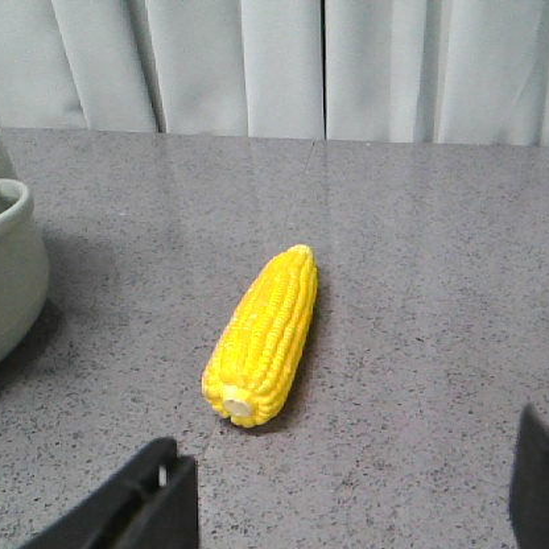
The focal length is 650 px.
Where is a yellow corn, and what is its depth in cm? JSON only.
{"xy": [250, 375], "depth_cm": 36.6}
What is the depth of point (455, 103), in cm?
71.9
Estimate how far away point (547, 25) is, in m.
0.660
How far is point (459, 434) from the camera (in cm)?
38.6
